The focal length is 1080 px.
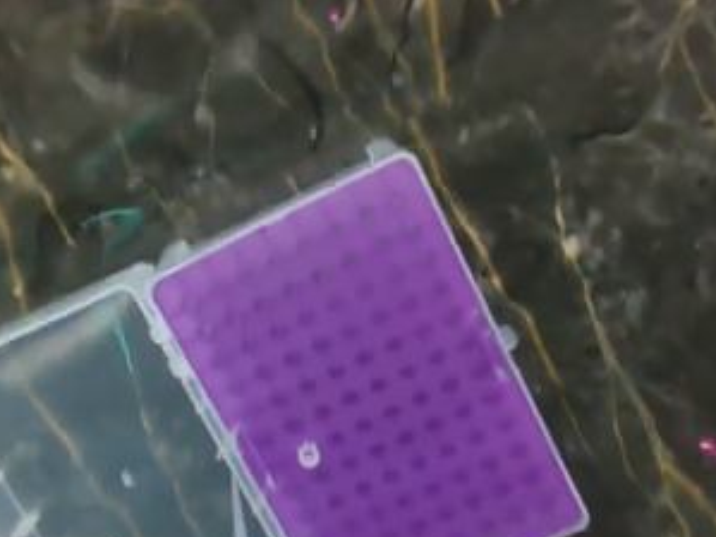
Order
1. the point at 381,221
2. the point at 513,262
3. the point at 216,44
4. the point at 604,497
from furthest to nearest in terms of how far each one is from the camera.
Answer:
the point at 604,497
the point at 513,262
the point at 216,44
the point at 381,221

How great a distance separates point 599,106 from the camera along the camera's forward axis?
33.5cm

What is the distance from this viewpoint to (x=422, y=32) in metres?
0.326

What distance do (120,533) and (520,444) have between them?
137 millimetres

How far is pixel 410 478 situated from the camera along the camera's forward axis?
31.1 centimetres

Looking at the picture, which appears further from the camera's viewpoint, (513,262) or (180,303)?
(513,262)

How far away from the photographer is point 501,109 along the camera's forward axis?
1.092 ft

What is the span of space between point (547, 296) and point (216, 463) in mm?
119

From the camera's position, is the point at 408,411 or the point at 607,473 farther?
the point at 607,473

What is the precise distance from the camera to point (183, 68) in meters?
0.322

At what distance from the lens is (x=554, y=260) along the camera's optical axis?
1.132 feet

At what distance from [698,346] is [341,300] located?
0.128 m

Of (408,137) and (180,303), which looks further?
(408,137)

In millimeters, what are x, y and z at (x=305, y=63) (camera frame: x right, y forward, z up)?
(-16, 325, 61)

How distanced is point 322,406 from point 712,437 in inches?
5.52

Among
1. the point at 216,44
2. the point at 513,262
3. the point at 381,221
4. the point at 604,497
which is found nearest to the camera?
the point at 381,221

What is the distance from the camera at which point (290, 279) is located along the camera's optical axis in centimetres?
29.3

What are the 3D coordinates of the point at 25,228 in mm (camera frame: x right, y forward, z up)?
(-103, 328, 12)

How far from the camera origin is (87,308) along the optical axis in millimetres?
333

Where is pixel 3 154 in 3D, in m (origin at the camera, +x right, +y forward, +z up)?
(-0.108, 0.323, 0.035)

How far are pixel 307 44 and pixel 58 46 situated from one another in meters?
0.074

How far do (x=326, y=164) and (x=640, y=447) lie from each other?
0.139 meters

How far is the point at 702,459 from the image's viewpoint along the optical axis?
0.366 m
